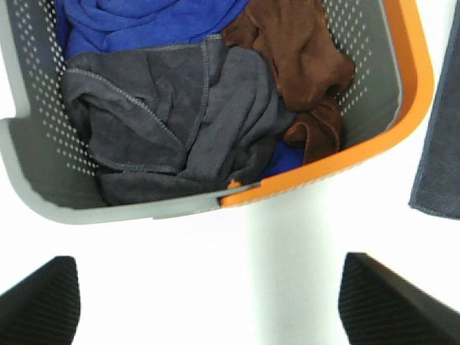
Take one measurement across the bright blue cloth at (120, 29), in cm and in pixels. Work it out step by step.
Actual span ~ 16.3 cm
Edges: (56, 29), (221, 29)
Span in the image = 221 - 56 = 165 px
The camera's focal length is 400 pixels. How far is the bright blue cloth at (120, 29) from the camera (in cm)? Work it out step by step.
Distance from the camera = focal length * actual span / span in the image = 400 * 16.3 / 165 = 39.5 cm
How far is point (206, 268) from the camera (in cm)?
41.7
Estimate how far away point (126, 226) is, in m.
0.429
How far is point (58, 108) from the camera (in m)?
0.338
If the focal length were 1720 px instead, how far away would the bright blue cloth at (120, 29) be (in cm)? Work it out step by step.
Distance from the camera = focal length * actual span / span in the image = 1720 * 16.3 / 165 = 169.9 cm
